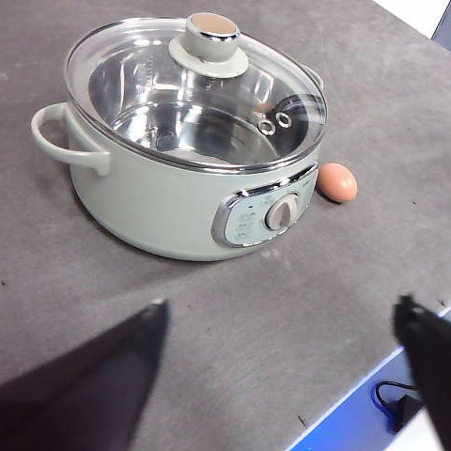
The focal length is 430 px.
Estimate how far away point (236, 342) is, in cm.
39.0
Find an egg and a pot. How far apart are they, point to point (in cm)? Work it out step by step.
Egg: at (337, 183), depth ≈ 53.6 cm
Pot: at (194, 124), depth ≈ 49.5 cm
Gap in the image plane ≈ 18.4 cm
Depth gap = 53.6 - 49.5 = 4.1 cm
Total distance = √(gap in the image plane² + depth gap²) = √(18.4² + 4.1²) = 18.9 cm
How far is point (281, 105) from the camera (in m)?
0.45
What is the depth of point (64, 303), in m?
0.37
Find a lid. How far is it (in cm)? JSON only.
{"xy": [164, 96], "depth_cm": 47.0}
